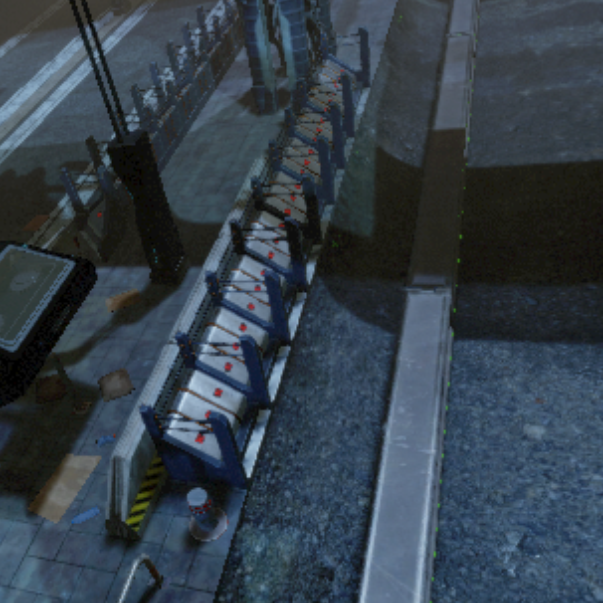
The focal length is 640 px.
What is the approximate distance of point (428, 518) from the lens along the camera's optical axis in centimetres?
718

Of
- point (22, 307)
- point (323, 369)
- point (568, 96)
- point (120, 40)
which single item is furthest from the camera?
point (120, 40)

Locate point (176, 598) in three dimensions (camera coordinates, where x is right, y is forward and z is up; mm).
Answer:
(-1333, 6313, -3156)

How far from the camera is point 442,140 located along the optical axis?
13.7 m

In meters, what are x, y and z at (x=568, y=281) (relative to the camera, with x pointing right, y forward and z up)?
(4.13, 11.06, 0.22)

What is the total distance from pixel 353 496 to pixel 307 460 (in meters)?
0.74

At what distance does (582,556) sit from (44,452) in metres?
6.69

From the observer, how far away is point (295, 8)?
1359 cm

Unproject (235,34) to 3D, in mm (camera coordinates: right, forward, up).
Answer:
(-1958, 18289, 7148)

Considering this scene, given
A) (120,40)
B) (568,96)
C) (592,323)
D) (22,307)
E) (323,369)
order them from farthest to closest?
(120,40) > (568,96) > (592,323) > (323,369) > (22,307)

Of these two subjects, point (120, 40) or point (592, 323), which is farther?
point (120, 40)

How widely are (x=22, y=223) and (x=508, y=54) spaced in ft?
42.1

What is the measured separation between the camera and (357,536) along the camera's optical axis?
7.80 meters

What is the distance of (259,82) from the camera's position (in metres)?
14.6

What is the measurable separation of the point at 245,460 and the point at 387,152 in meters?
8.80

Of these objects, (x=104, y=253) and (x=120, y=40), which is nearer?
(x=104, y=253)

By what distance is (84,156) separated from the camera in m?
15.2

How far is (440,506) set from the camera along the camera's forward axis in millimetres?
8097

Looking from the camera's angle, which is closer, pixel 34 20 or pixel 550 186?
pixel 550 186

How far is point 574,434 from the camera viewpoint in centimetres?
874

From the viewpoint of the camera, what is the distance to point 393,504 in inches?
290

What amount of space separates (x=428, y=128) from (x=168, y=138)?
592 centimetres

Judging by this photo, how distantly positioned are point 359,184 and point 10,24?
62.8 ft
